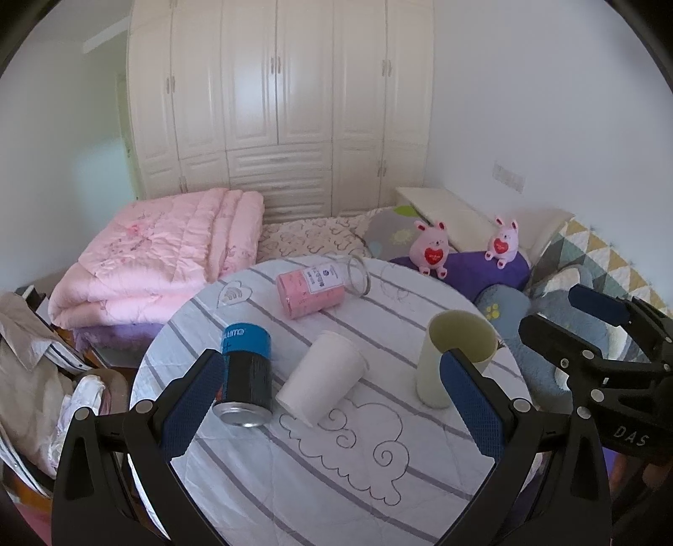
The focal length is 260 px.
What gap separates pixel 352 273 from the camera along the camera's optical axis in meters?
0.394

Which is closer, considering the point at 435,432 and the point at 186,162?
the point at 435,432

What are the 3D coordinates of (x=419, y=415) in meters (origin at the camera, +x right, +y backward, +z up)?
(0.103, -0.257, -0.161)

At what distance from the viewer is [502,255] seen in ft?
2.406

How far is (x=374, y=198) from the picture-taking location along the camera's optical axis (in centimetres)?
204.2

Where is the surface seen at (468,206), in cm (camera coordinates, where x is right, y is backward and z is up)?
(89.6, -147.3, 45.7)

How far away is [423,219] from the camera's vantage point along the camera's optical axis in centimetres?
133.6

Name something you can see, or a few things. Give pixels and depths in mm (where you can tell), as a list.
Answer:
- white cup [319,384]: 244 mm
- round table [420,495]
- pink jar [313,289]: 358 mm
- can [246,373]: 243 mm

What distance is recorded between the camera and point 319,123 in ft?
5.375

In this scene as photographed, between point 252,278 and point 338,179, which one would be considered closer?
point 252,278

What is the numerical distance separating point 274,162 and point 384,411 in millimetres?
1862

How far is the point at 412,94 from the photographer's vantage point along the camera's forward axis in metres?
1.548

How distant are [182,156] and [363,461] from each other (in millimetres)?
2105

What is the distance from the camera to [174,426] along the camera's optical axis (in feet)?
0.213

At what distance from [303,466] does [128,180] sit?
3006 mm

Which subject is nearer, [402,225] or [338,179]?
[402,225]

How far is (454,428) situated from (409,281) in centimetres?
27.4

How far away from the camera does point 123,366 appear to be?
91.0 centimetres
